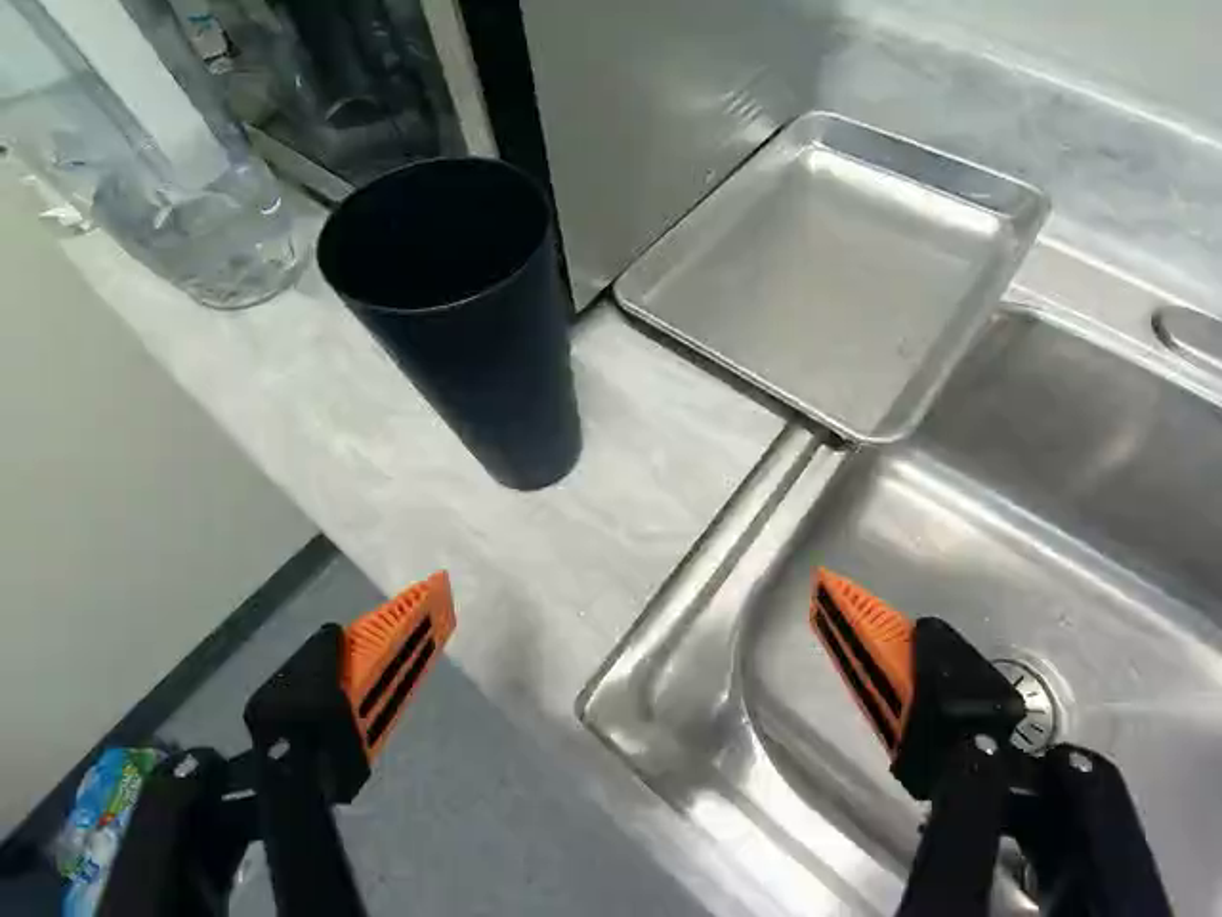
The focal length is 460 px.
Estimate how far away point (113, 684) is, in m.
0.98
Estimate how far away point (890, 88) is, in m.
0.41
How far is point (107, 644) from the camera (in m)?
0.92
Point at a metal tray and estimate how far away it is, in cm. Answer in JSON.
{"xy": [837, 276], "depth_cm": 37.5}
